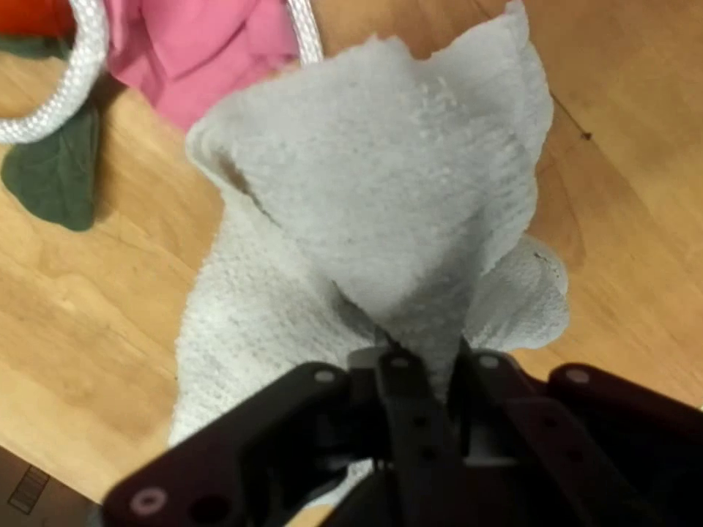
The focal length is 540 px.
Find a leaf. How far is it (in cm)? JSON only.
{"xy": [54, 176], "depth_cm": 31.3}
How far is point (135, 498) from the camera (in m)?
0.085
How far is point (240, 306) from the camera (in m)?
0.154
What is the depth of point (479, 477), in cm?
9.2
